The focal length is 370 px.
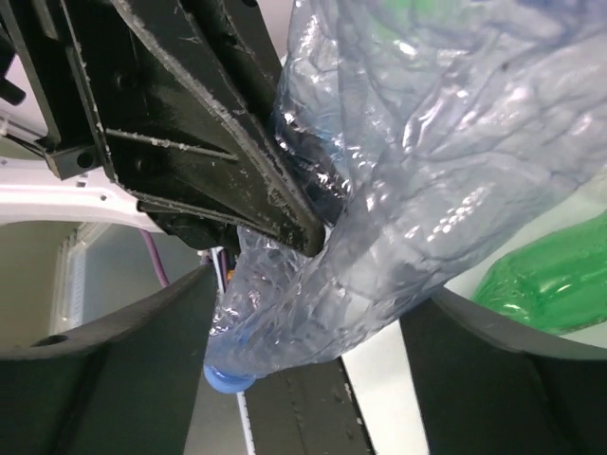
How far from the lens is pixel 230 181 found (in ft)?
0.394

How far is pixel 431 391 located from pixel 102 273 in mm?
707

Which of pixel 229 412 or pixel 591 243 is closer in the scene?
pixel 591 243

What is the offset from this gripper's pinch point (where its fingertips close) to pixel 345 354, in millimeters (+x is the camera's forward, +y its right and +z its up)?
(192, 36, -98)

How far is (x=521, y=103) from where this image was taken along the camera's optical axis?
0.066m

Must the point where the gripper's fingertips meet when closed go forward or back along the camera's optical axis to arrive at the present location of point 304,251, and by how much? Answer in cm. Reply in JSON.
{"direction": "back", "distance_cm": 3.7}

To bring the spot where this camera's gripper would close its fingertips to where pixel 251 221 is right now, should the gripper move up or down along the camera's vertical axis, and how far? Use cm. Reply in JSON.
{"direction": "up", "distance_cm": 2.0}

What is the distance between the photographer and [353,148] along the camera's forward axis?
0.092m

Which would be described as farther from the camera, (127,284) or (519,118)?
(127,284)

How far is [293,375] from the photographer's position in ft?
1.190

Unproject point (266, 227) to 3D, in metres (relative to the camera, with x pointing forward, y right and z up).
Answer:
(0.119, -0.013, 0.001)

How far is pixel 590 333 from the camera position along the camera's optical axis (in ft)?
0.790

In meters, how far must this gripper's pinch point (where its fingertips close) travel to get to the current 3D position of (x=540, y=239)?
0.180

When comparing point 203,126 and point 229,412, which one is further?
point 229,412

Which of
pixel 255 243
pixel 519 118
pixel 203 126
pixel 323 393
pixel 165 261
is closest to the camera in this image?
pixel 519 118

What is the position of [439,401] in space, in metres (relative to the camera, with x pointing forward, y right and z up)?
(0.107, 0.038, -0.050)

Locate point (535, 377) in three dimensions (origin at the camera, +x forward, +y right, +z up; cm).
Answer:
(6.1, 3.8, -2.5)

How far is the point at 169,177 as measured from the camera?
136mm

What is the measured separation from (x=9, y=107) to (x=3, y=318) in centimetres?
44.0

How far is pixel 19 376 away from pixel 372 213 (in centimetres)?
7.2

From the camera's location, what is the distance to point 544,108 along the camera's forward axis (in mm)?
65

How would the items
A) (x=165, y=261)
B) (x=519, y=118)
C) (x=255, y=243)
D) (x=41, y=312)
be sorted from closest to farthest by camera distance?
(x=519, y=118) < (x=255, y=243) < (x=165, y=261) < (x=41, y=312)

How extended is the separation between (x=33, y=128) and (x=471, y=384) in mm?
698

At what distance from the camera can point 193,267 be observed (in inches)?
20.66

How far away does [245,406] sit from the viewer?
0.383 m
